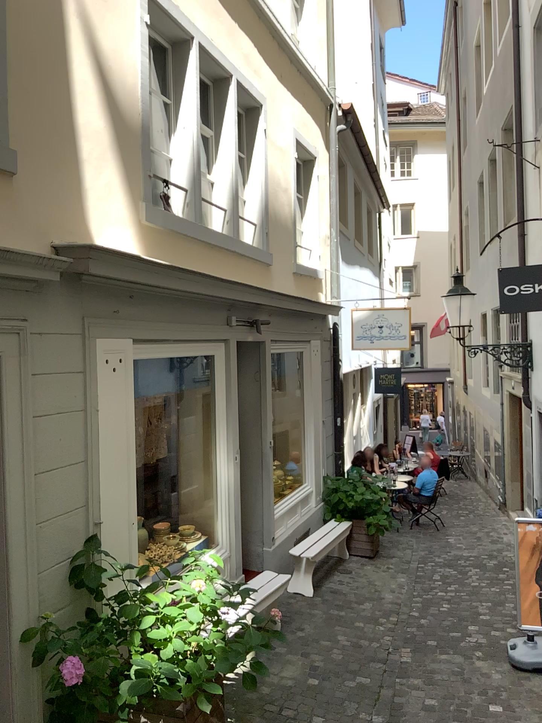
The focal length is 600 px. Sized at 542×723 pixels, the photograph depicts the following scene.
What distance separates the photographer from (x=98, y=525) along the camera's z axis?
376 centimetres

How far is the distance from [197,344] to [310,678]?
2.69 meters

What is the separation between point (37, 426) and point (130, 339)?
1.05 metres

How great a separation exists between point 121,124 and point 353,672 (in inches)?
170

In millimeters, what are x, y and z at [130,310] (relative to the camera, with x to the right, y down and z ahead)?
(-971, -332, 4109)

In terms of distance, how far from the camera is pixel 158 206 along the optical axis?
4473 millimetres

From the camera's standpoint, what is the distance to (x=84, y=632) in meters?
3.23

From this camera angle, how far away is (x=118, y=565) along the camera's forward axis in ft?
11.8

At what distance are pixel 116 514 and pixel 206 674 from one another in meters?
1.24

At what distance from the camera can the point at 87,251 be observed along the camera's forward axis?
3.41 meters

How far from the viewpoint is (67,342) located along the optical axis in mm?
3475

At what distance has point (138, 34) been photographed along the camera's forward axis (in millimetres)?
4215

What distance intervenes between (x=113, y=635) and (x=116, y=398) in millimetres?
1432

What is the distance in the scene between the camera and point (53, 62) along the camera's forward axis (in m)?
3.38

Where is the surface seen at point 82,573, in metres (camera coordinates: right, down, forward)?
(-1.08, 1.22, 3.43)

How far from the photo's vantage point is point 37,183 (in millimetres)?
3258

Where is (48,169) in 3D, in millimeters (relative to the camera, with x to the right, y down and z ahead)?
(-1240, -1050, 3332)
